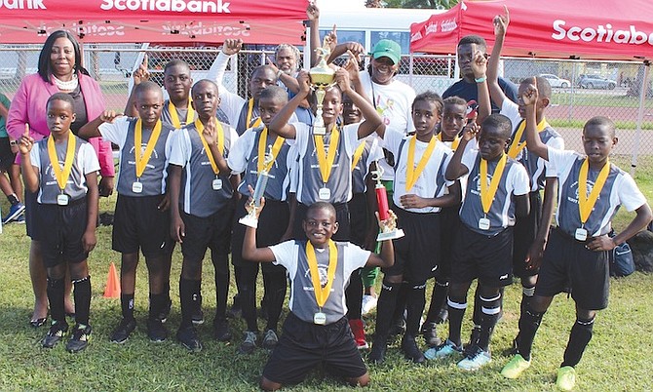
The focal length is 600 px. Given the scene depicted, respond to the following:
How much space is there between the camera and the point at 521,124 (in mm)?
4301

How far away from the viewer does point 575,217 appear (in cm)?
366

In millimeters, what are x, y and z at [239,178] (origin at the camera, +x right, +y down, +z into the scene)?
(-630, -123, 4332)

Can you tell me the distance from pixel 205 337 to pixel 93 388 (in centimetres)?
91

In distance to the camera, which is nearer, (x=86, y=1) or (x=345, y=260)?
(x=345, y=260)

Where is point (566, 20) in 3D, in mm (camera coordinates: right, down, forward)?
(2256, -1643, 5629)

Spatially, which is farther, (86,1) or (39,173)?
(86,1)

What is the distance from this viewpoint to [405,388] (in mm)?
3781

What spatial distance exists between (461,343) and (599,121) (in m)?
1.80

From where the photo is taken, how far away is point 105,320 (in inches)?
183

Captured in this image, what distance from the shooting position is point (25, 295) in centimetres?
504

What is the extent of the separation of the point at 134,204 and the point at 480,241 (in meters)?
2.34

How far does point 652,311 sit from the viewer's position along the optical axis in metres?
5.21

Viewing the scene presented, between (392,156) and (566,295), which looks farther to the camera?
(566,295)

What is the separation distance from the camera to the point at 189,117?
441cm

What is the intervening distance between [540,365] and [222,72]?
3.23 m

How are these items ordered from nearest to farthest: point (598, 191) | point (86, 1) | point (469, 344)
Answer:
point (598, 191) < point (469, 344) < point (86, 1)

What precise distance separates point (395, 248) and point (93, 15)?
3.55 meters

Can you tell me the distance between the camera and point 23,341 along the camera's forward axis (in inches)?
167

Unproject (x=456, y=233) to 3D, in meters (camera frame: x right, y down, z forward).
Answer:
(0.89, 0.26, 4.10)

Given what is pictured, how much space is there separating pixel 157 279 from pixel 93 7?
2681 millimetres

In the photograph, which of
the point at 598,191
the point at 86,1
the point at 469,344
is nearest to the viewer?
the point at 598,191

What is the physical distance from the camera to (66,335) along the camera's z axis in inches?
170
